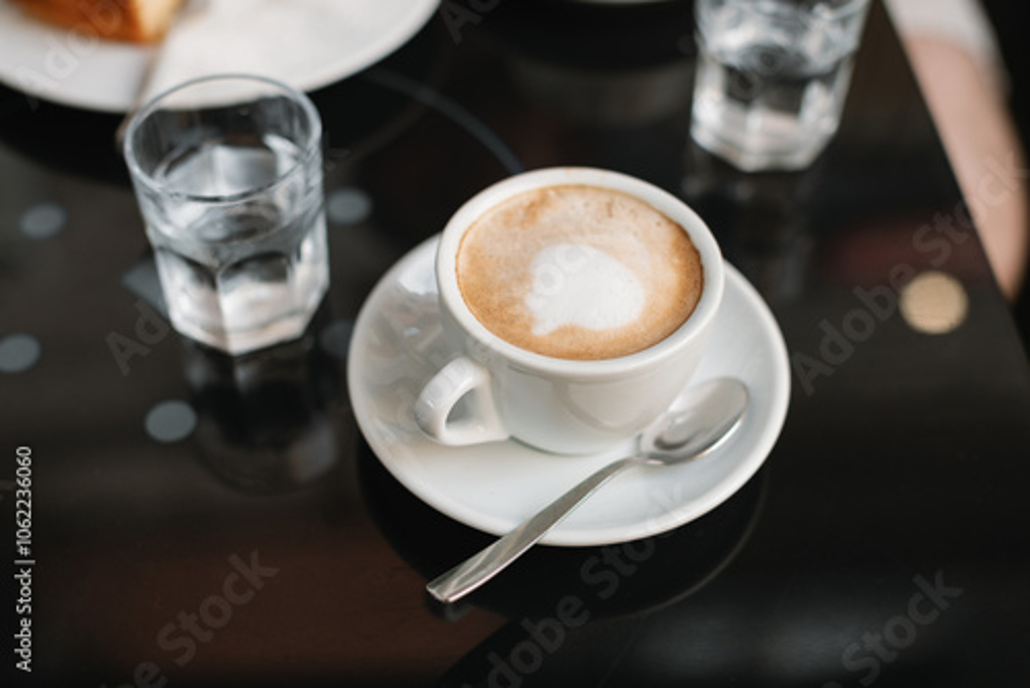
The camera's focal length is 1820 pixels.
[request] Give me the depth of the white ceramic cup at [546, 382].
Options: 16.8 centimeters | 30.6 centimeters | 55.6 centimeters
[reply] 55.6 centimeters
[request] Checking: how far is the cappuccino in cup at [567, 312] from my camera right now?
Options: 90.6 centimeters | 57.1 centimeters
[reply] 57.1 centimeters
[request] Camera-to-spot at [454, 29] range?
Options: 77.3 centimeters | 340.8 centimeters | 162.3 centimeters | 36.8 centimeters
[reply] 77.3 centimeters
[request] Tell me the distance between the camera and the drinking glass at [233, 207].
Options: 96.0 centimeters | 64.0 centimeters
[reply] 64.0 centimeters
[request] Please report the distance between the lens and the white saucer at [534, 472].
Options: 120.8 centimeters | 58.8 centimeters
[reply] 58.8 centimeters
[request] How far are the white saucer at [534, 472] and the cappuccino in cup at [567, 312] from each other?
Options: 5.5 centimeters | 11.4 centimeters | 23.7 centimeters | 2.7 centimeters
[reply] 5.5 centimeters
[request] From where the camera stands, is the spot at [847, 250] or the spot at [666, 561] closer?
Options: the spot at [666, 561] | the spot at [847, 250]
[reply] the spot at [666, 561]
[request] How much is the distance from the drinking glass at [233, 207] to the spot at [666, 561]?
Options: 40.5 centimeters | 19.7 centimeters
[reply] 19.7 centimeters
